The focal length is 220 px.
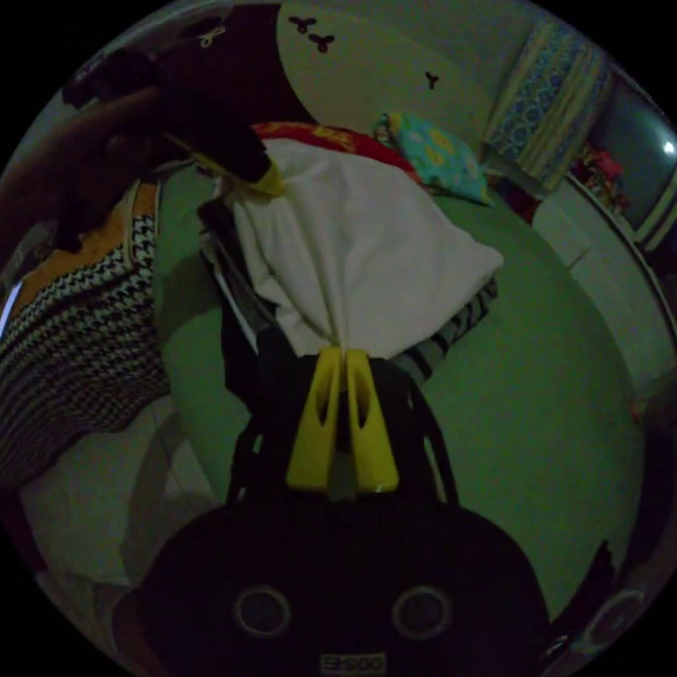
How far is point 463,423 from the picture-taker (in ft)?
0.81

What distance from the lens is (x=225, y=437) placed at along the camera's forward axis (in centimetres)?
22.2

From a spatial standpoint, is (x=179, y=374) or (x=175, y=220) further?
(x=175, y=220)

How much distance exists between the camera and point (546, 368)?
33.5 centimetres

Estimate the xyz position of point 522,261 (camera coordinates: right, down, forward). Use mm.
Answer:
(629, -284, 587)

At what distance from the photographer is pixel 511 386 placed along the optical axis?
29.2 cm

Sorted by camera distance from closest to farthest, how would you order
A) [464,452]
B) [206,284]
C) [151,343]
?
1. [464,452]
2. [206,284]
3. [151,343]

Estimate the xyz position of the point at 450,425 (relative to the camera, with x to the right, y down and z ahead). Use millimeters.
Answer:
(142, 109, 245)

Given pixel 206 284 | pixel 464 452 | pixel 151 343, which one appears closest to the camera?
pixel 464 452

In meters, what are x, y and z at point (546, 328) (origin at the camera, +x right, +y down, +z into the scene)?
(0.522, -0.038, 0.409)

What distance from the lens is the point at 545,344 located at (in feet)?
1.23

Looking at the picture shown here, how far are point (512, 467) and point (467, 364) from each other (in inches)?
6.77

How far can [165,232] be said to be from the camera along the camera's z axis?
1.184ft

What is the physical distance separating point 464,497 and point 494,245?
712 millimetres

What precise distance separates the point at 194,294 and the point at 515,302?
0.65 metres

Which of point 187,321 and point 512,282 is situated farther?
point 512,282

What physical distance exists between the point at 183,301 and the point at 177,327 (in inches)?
1.77

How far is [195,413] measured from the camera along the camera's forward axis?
23.3 cm

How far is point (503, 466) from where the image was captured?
0.730ft

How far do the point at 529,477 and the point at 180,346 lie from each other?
551 mm

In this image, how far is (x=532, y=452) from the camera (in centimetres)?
23.6

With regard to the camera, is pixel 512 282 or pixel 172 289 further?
pixel 512 282

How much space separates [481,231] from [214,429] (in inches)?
34.14
